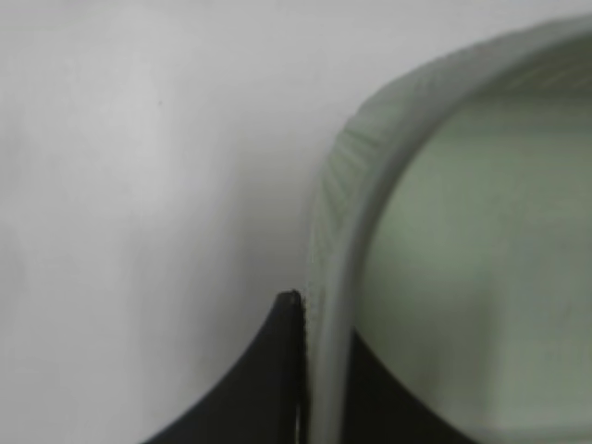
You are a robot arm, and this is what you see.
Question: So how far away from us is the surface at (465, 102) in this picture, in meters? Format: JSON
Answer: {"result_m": 0.196}

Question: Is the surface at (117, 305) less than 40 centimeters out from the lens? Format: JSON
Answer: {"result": true}

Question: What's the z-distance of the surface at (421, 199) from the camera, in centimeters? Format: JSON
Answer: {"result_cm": 19.6}

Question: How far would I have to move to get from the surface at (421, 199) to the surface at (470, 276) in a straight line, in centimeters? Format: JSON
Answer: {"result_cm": 4.2}

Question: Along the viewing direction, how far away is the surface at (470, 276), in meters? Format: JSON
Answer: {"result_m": 0.203}

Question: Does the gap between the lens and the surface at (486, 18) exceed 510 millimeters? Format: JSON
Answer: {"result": false}

